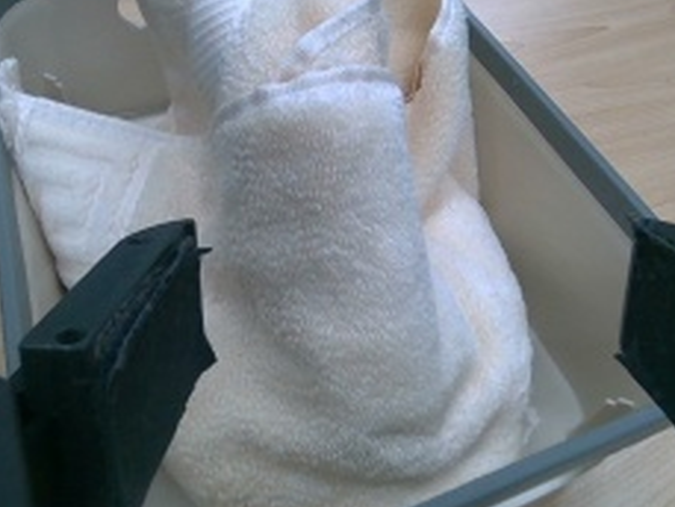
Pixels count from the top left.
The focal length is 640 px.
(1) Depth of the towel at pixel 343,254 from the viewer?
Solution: 16.8 centimetres, roughly.
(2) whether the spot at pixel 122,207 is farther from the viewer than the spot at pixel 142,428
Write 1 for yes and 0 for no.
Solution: 1
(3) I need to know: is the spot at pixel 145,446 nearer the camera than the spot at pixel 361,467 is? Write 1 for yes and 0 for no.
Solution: 1
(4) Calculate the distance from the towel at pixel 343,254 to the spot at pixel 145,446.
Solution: ~9.5 centimetres
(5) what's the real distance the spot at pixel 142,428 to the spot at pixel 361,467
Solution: Best guess: 10.9 centimetres.
